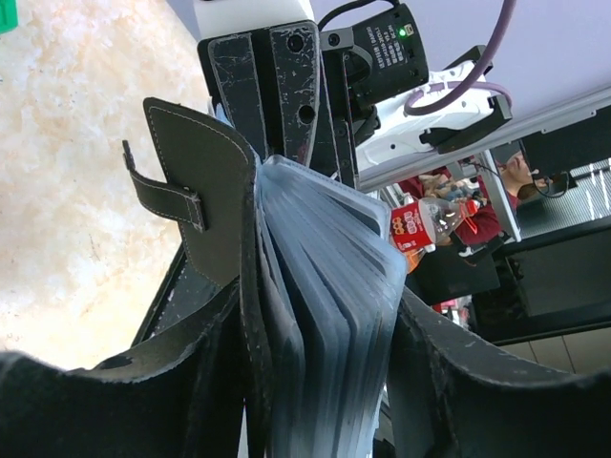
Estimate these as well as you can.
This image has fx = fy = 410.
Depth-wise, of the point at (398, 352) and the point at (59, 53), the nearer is the point at (398, 352).
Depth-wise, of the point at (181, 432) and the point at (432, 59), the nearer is the point at (181, 432).
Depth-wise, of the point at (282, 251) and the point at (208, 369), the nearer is the point at (208, 369).
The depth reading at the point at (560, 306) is 416.3 cm.
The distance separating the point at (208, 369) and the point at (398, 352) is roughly 4.8 cm.
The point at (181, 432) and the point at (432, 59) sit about 85.5 cm from each other.
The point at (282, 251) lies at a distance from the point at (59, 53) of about 54.0 cm.
